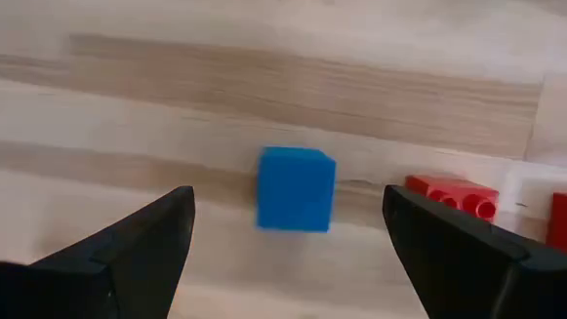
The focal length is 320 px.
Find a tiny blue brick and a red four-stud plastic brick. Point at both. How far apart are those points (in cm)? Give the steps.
Tiny blue brick: at (297, 169), depth ≈ 12.6 cm
Red four-stud plastic brick: at (464, 195), depth ≈ 13.6 cm
Offset in the image plane ≈ 7.4 cm
Depth offset = 13.6 - 12.6 = 1.0 cm
Total distance = √(offset in the image plane² + depth offset²) = √(7.4² + 1.0²) = 7.5 cm
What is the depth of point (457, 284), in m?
0.072
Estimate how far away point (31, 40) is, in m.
0.154
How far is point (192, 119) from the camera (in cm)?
15.6
